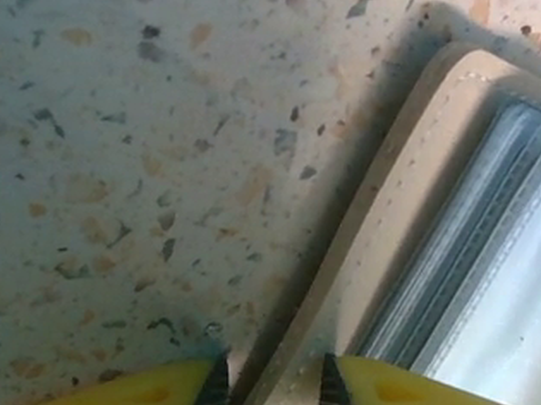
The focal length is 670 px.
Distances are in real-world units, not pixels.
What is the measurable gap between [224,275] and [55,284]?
21mm

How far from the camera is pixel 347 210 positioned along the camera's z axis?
89mm

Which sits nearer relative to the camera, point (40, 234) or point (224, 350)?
point (40, 234)

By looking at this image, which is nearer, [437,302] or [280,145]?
[280,145]

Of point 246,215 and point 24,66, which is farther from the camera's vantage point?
point 246,215

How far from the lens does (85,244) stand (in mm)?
72

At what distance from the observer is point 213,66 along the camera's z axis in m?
0.068

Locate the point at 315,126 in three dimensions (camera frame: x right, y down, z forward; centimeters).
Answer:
(0.5, -0.9, 7.9)

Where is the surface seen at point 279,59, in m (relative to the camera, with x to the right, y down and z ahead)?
(0.001, -0.016, 0.071)

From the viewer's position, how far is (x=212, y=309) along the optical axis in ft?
0.284

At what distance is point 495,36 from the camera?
0.284 ft

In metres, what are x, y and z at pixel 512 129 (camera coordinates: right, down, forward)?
(0.033, -0.010, 0.090)

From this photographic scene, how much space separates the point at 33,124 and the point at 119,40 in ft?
0.037

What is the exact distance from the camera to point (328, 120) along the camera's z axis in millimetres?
80

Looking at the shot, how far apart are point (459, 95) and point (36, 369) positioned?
61 millimetres

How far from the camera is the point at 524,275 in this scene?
3.99 inches

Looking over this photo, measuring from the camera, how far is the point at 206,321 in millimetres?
87

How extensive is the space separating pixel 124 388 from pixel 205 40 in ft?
0.135

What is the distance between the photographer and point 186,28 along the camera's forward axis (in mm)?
64
